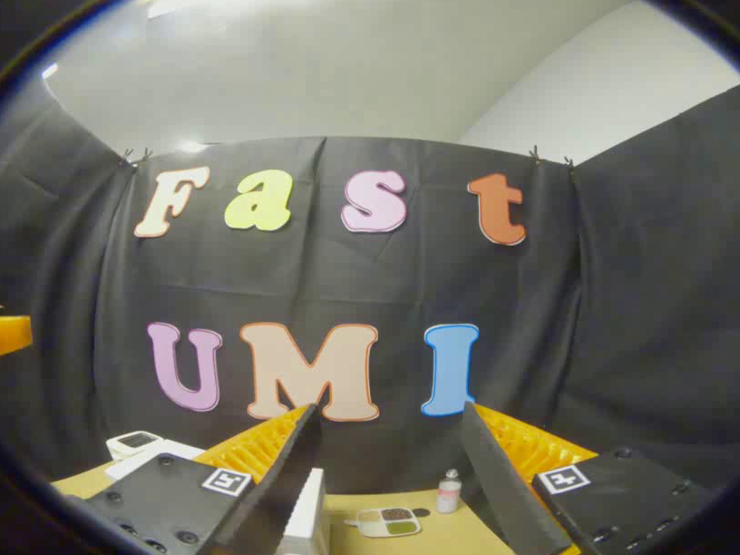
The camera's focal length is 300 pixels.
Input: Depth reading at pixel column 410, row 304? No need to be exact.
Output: 829 mm.
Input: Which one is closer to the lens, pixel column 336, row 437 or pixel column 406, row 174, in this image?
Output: Pixel column 336, row 437.
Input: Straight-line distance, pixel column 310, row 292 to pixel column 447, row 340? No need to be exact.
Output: 429 mm.
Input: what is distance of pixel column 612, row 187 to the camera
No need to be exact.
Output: 714 mm.
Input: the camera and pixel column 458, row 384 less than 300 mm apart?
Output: No.
